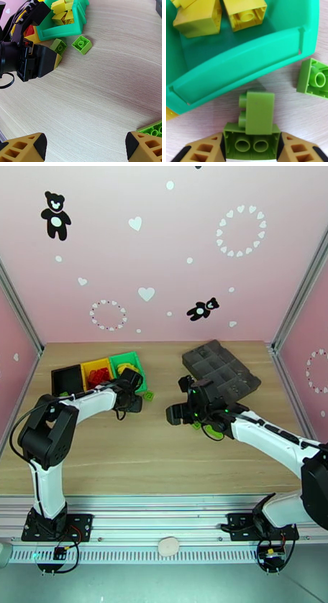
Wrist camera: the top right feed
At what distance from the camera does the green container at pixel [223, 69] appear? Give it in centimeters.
Close to 6.3 centimeters.
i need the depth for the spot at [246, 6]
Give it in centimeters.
The camera is 7.2 centimeters from the spot at [246, 6].
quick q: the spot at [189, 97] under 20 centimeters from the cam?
Yep
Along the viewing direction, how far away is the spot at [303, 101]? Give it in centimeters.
Close to 10.6 centimeters.
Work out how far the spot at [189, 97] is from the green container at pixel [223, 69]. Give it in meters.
Straight line: 0.030 meters.
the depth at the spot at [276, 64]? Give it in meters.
About 0.072 meters.
